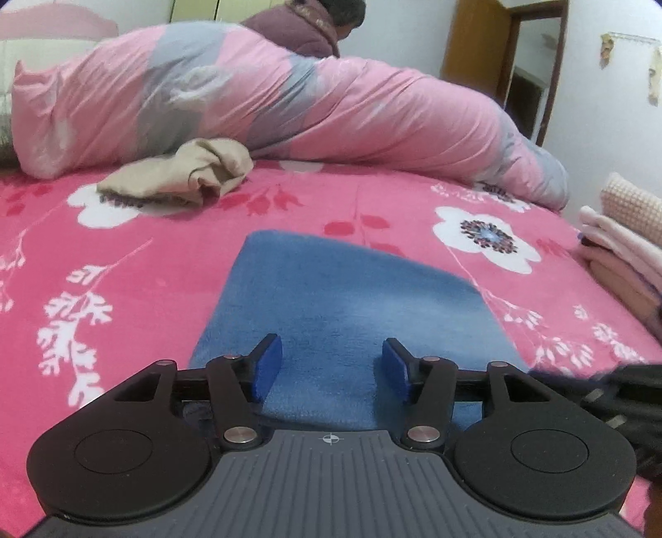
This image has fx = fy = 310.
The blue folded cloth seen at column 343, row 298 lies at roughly 198 millimetres from the camera.
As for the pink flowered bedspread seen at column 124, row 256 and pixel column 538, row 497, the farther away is the pink flowered bedspread seen at column 124, row 256.
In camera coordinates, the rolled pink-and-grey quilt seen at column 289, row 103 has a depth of 529 millimetres.
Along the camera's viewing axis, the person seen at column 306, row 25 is 681 millimetres out.
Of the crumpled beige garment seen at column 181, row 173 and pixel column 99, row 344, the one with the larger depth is the crumpled beige garment seen at column 181, row 173.
